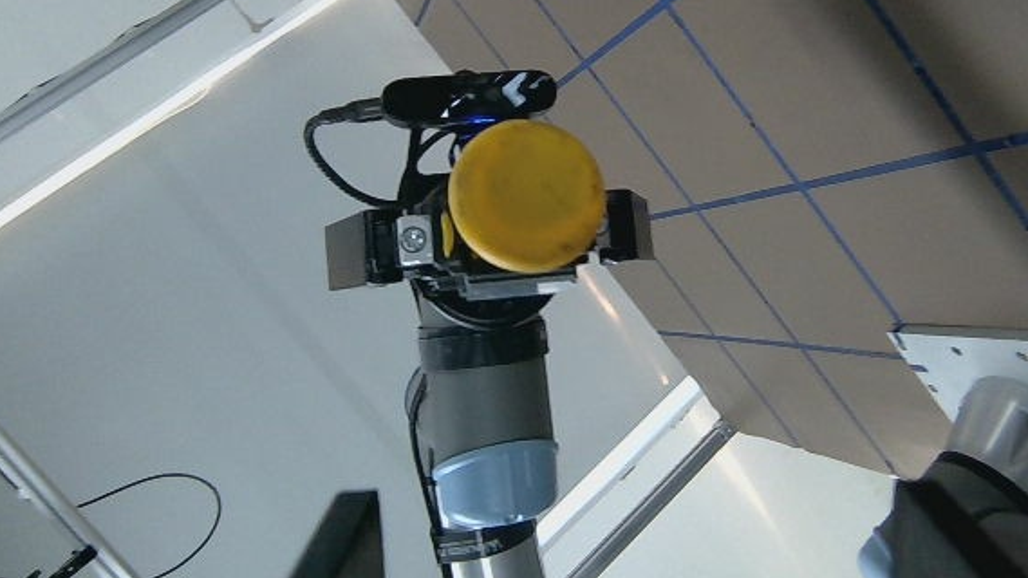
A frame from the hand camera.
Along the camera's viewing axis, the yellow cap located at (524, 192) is 30.0 centimetres out.
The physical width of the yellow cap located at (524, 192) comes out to 5.6 centimetres.
